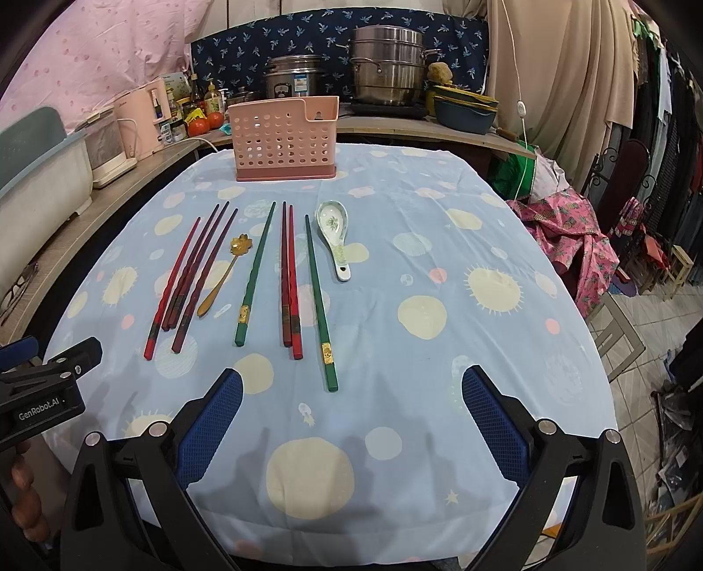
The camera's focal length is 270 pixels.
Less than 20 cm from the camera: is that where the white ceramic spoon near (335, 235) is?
No.

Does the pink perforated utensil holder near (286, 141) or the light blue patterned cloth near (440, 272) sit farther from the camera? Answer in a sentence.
Of the pink perforated utensil holder near (286, 141) and the light blue patterned cloth near (440, 272), the camera is farther from the pink perforated utensil holder.

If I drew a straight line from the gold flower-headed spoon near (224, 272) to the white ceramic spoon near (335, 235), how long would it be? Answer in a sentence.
The vector from the gold flower-headed spoon near (224, 272) to the white ceramic spoon near (335, 235) has a length of 13.4 cm.

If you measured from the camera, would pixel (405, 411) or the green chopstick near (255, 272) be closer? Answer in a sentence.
In the depth comparison of pixel (405, 411) and the green chopstick near (255, 272), the closer one is pixel (405, 411).

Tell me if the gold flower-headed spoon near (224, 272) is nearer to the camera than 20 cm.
No.

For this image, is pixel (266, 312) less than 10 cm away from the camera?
No.

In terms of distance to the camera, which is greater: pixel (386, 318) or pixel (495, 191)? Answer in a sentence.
Of the pair pixel (386, 318) and pixel (495, 191), the one farther out is pixel (495, 191).

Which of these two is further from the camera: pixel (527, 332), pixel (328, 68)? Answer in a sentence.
Looking at pixel (527, 332) and pixel (328, 68), the one further back is pixel (328, 68).

